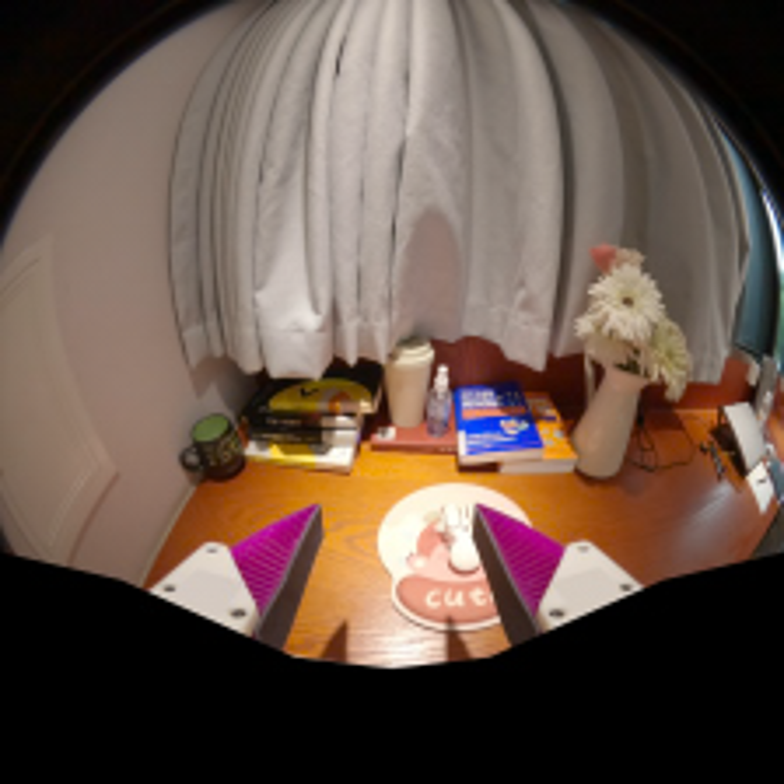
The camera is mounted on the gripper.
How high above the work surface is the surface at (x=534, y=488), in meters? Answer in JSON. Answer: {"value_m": 0.000}
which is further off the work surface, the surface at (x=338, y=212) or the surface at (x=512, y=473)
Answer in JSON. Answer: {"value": "surface at (x=338, y=212)"}
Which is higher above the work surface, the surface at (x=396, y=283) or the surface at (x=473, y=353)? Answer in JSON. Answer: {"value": "surface at (x=396, y=283)"}
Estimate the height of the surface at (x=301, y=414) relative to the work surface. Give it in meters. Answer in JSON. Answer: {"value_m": 0.073}
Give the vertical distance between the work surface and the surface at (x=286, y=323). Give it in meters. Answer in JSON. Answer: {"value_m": 0.269}
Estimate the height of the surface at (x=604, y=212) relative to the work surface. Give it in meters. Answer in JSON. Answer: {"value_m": 0.449}
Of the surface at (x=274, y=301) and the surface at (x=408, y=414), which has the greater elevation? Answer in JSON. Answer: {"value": "surface at (x=274, y=301)"}
